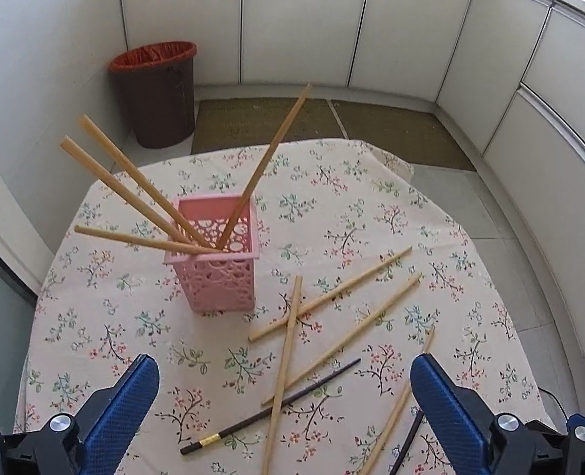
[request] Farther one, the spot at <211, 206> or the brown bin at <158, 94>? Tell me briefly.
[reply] Looks like the brown bin at <158, 94>.
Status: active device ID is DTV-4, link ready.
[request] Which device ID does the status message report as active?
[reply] The active device ID is DTV-4.
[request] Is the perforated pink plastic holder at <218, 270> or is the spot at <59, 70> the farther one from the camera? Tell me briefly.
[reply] Looks like the spot at <59, 70>.
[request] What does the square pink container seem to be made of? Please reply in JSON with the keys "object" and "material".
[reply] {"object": "square pink container", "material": "plastic"}
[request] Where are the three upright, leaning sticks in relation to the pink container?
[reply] The leaning sticks are standing in the pink container, with their upper ends sticking out of it.
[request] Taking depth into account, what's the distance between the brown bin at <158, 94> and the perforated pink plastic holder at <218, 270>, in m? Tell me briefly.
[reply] About 0.734 m apart.
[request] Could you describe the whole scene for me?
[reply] A table covered with a white cloth printed with small flowers and branches holds a pink container with a few tan sticks in it. More sticks, some tan and some black, lie scattered on the cloth, and a dark reddish-brown bin stands behind the table near pale panels. Parts of a black gripper with dark blue rounded pads show at the lower left and right edges.
